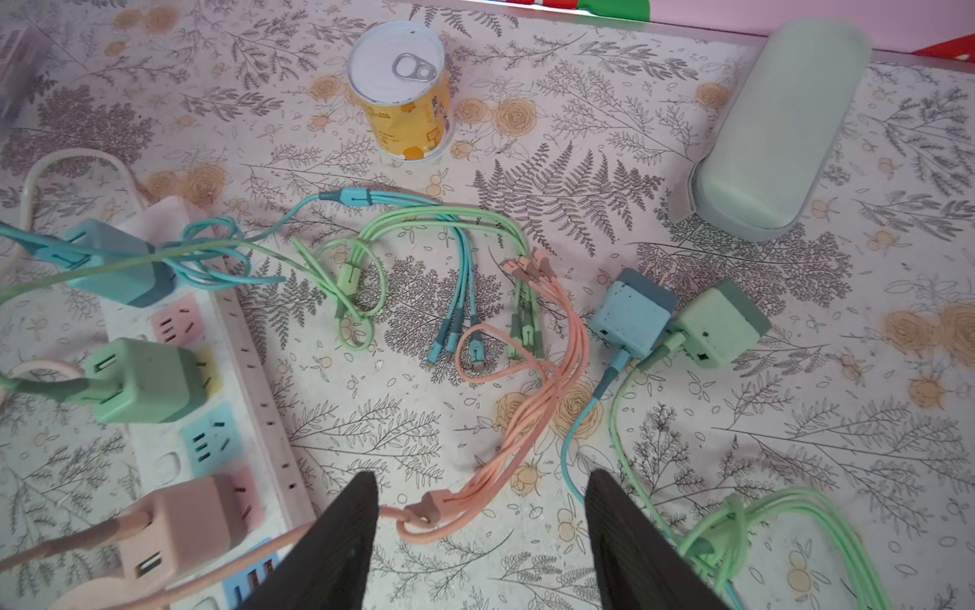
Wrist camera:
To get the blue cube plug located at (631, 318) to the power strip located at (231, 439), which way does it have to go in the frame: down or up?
down
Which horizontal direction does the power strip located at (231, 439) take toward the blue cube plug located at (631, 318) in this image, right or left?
right
